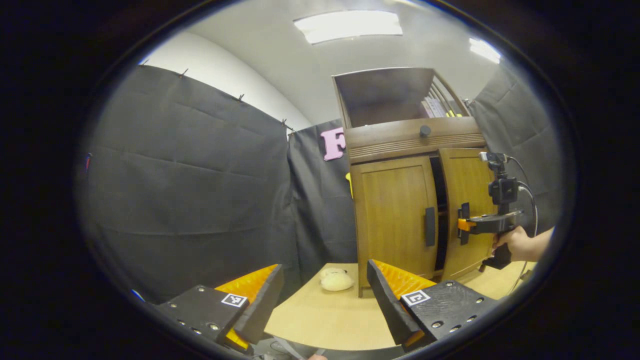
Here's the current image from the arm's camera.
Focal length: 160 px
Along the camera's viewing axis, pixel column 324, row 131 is 166.7 cm out.
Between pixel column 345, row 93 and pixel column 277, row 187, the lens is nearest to pixel column 345, row 93.
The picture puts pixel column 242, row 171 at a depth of 114.2 cm.
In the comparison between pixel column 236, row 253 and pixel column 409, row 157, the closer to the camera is pixel column 409, row 157.
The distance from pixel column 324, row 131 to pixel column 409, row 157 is 134.6 cm.
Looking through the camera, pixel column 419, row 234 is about 39.3 cm away.
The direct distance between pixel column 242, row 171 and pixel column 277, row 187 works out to 37.7 cm.
